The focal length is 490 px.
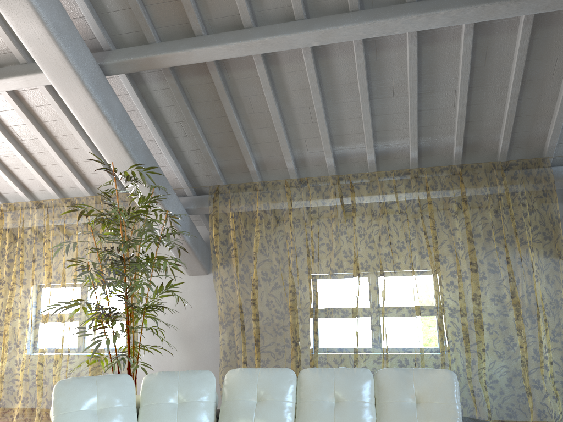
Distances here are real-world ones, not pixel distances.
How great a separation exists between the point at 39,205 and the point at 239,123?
11.3m

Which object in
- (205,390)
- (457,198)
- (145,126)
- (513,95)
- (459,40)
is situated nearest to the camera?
(205,390)

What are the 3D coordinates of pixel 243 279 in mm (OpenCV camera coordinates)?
(-918, 1669, 11887)

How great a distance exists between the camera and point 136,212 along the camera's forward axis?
4212 mm

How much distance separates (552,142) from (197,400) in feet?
12.9

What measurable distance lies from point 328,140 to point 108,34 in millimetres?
2234

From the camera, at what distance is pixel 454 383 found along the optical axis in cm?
279

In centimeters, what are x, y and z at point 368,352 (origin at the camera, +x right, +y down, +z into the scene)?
(184, 299, 1030)

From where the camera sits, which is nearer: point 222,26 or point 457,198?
point 222,26

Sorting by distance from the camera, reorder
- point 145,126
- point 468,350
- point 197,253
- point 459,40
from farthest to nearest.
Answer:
point 468,350, point 197,253, point 145,126, point 459,40

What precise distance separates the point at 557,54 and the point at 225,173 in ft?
11.1

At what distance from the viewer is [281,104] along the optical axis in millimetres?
4645

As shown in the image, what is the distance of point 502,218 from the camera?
10.1 m

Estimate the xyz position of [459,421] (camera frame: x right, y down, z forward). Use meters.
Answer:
(0.98, 1.16, 2.68)

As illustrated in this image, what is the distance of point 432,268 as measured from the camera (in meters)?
13.9

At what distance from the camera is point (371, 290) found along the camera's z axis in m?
10.6

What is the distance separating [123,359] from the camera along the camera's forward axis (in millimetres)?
3866

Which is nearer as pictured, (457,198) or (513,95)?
(513,95)

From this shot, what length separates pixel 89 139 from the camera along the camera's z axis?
5252 millimetres

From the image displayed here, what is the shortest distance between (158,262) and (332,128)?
214cm

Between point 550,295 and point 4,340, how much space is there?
63.6 ft

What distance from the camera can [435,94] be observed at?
14.5ft

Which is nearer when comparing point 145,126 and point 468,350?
point 145,126
